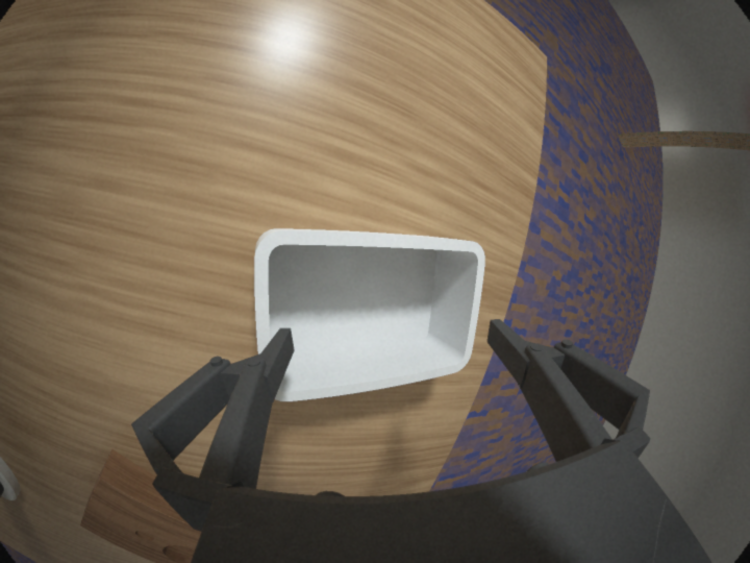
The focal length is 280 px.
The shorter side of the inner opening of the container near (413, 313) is 0.08 m.
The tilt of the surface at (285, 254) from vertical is 90 deg.
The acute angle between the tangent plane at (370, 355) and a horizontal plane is 90 deg.
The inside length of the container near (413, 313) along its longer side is 0.12 m.
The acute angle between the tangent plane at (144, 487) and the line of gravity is 0 deg.
